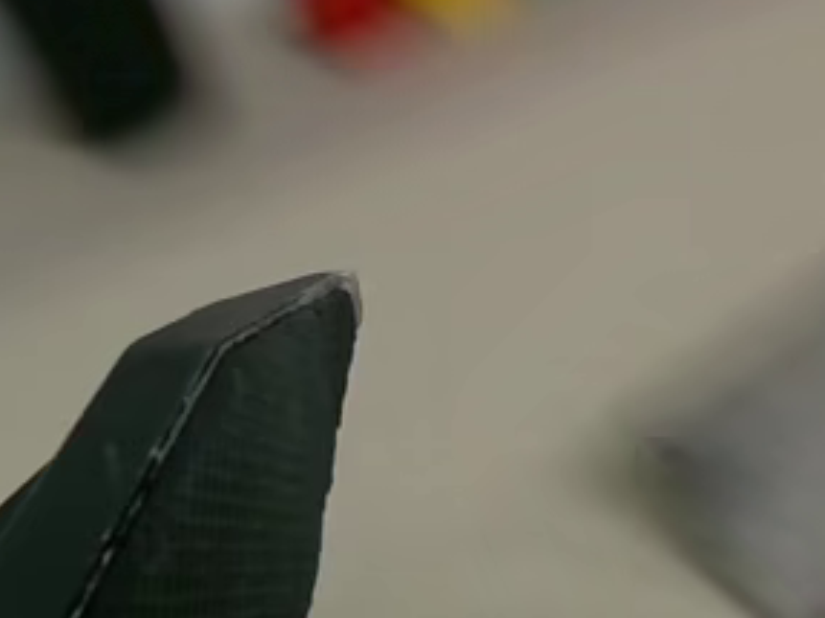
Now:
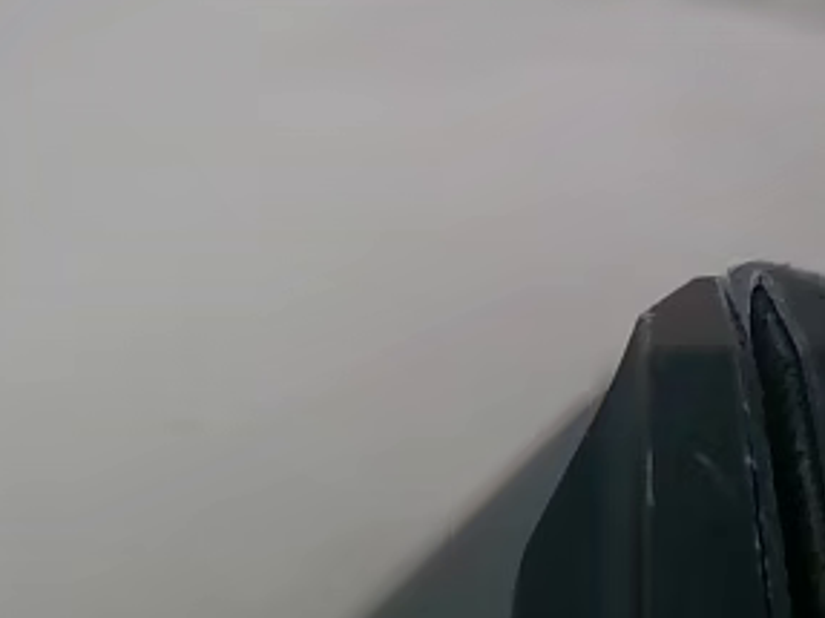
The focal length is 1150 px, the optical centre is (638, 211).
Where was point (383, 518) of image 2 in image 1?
out of view
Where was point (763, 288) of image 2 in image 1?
on the gripper
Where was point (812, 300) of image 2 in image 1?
on the gripper
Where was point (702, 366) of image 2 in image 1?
on the gripper
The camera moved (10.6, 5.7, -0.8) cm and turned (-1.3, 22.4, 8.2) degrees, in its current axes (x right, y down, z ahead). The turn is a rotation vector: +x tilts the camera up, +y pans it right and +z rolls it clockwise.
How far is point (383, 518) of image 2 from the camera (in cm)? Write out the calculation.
Match in image 1: out of view, so can't triangulate
Depth by eye ≈ 20.0 cm
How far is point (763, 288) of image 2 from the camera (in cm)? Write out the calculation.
Match in image 1: it moves with the camera, so can't triangulate
Depth by eye ≈ 8.3 cm
